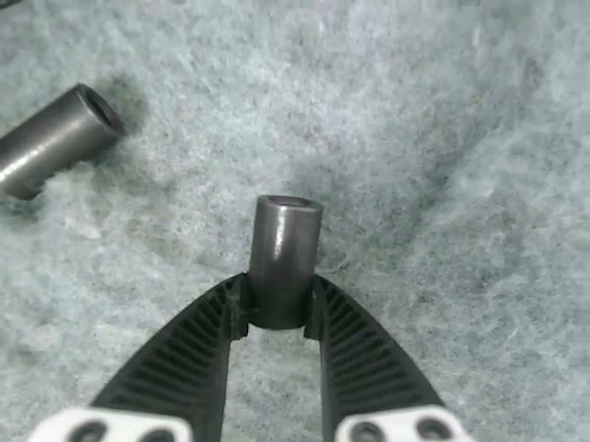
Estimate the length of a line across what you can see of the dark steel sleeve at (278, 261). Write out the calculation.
Physical span: about 1.8 cm
Opposite edges: (250, 258), (314, 266)
Span in pixels = sqrt((314 - 250)^2 + (266 - 258)^2) = 64 px
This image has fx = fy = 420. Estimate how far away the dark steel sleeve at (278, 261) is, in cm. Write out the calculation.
Depth = focal length * physical span / span in pixels = 420 * 1.8 / 64 = 11.8 cm
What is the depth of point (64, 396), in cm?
13.8
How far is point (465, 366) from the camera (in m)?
0.14
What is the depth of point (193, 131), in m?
0.13
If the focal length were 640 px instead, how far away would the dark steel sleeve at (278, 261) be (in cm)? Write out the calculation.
Depth = focal length * physical span / span in pixels = 640 * 1.8 / 64 = 18.0 cm
